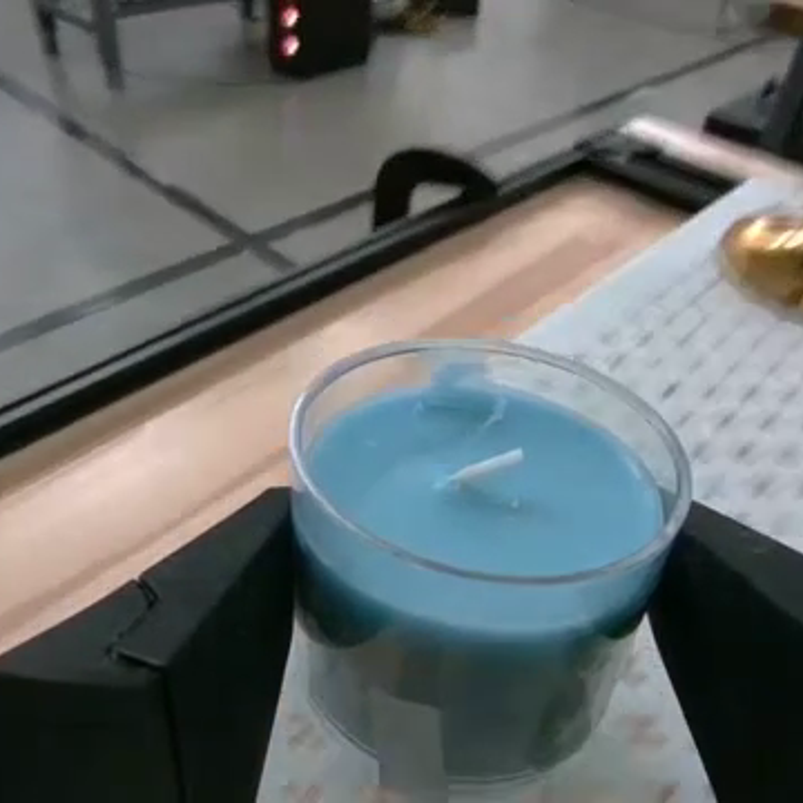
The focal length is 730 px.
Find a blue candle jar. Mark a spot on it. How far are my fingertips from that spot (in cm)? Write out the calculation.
Where the fingertips would meet: at (467, 534), depth ≈ 11.0 cm
Blue candle jar: at (491, 498), depth ≈ 9.4 cm
Forward = object depth - fingertip depth = 9.4 - 11.0 = -1.6 cm
Right of the fingertips ≈ 0.2 cm
Down from the fingertips ≈ -0.7 cm
Total distance = √(forward² + right² + down²) = √((-1.6)² + 0.2² + (-0.7)²) = 1.8 cm
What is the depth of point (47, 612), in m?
0.30
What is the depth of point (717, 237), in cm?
25.9
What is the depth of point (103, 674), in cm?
5.8
